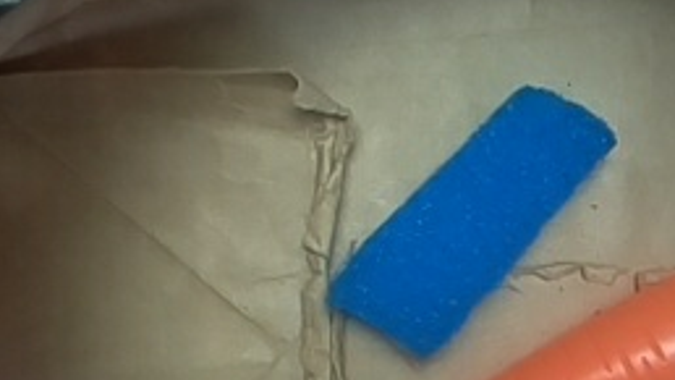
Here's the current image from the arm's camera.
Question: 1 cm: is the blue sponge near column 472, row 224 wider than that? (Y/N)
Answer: Y.

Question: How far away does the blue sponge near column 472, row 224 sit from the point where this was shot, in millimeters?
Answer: 193 mm.

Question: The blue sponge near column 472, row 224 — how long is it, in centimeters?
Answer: 7.0 cm.

